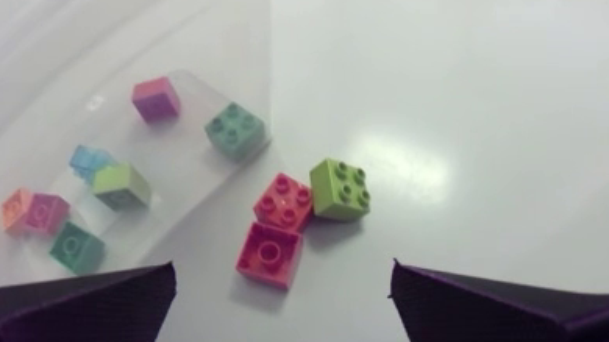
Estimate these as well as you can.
I'd like to know how much farther pixel 289,99 is than the lime brick @ 341,188 from where the camera is.
8.2 cm behind.
how far away is pixel 99,127 from the camera in this shot
It's 13.6 cm away.
farther from camera: pixel 146,69 than the red bricks @ 270,253?
no
whether pixel 100,222 is farther from the viewer than pixel 130,324
yes
How far does pixel 294,186 lie from the point of view of this shot?
The camera is 22.9 cm from pixel 294,186.
How far into the scene is pixel 438,16, counting from the camera?
It's roughly 34.3 cm from the lens.
How far does the lime brick @ 341,188 sit from the red bricks @ 270,253?
Around 5.8 cm, point to point.
